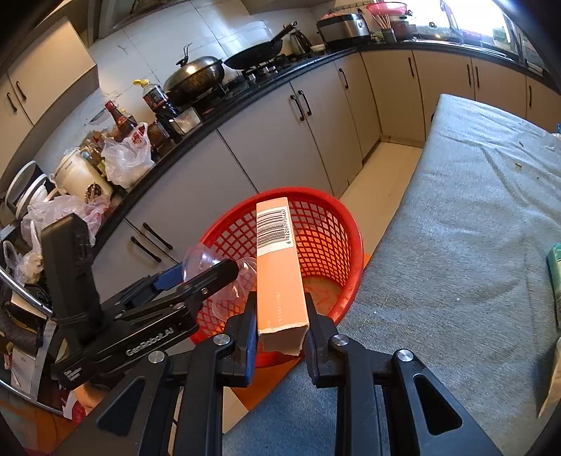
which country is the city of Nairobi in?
Nairobi is in Kenya.

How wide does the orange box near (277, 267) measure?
0.9 inches

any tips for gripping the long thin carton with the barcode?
grip lightly, don't crush it

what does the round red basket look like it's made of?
It looks like plastic.

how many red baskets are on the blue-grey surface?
just one

